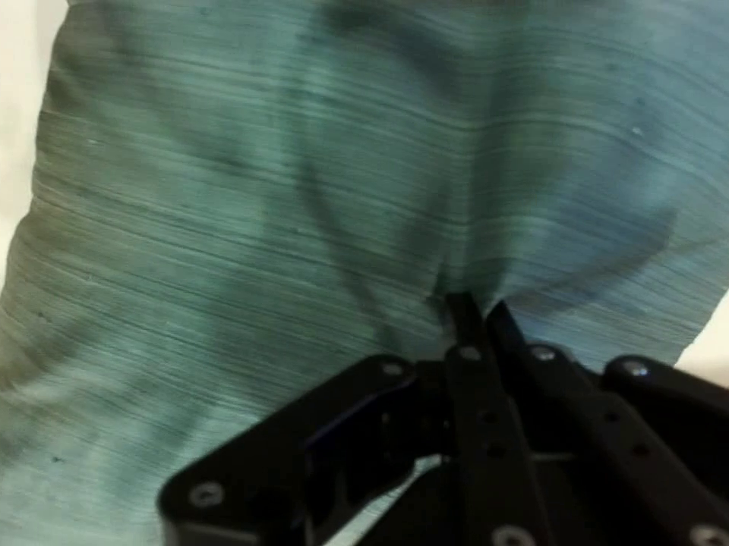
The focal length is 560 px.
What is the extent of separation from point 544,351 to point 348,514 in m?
0.06

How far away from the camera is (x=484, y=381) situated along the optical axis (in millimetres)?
112

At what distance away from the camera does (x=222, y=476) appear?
0.09 m

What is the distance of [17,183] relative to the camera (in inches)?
13.55

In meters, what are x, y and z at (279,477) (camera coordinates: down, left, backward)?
(0.033, 0.014, -0.090)

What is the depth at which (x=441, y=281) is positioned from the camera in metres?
0.16

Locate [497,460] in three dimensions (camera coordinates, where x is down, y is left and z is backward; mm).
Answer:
(29, -20, -85)

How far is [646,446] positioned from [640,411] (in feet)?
0.09

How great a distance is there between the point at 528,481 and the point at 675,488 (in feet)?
0.07

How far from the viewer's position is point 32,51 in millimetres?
328

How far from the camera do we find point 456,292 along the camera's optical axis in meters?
0.17

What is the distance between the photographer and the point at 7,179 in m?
0.34

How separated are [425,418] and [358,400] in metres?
0.02

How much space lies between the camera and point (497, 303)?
0.16m

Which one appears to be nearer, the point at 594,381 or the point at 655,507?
the point at 655,507

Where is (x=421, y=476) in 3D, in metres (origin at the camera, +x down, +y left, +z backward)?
(0.034, -0.009, -0.093)

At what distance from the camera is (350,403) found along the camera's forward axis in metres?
0.11

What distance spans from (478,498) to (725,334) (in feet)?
1.44
